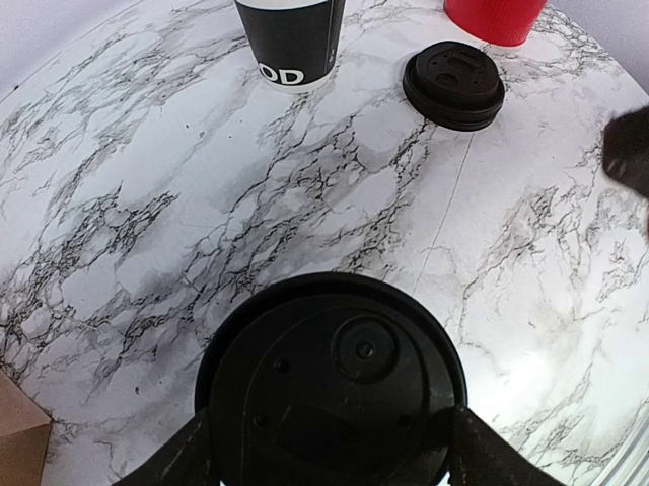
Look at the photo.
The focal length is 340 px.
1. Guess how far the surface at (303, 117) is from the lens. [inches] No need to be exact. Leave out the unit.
10
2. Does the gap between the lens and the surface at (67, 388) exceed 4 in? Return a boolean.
true
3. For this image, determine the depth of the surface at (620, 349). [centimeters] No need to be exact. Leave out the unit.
21
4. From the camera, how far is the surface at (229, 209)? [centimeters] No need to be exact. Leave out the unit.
23
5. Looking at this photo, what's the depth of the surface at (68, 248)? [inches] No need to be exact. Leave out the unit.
9
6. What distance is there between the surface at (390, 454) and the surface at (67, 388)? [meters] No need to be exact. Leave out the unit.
0.25
